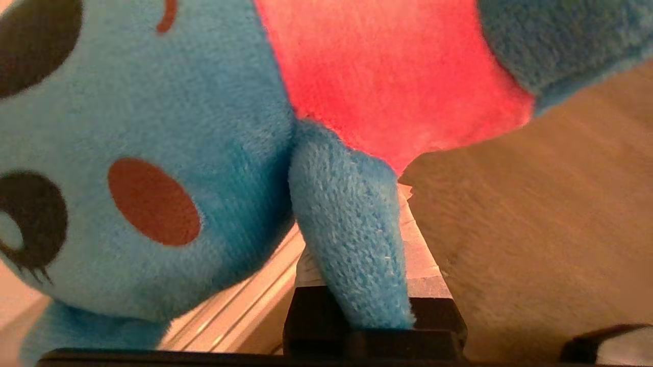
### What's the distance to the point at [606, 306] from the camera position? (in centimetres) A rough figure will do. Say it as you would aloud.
eighty-five centimetres

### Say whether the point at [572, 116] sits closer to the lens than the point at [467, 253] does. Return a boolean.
false

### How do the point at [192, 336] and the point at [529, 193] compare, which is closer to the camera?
the point at [192, 336]

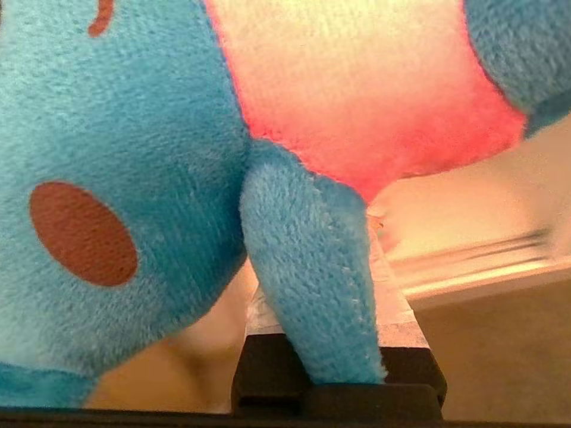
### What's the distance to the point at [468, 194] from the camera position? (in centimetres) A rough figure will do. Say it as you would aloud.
one hundred eight centimetres

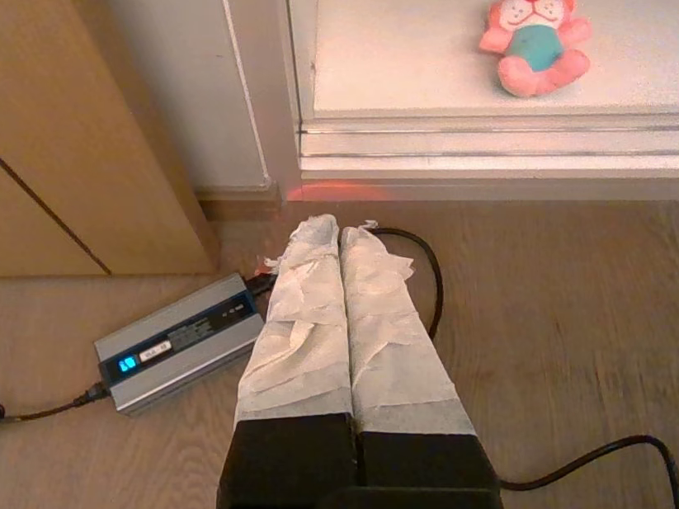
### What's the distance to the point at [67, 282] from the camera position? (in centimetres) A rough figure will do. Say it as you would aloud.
seventy-five centimetres

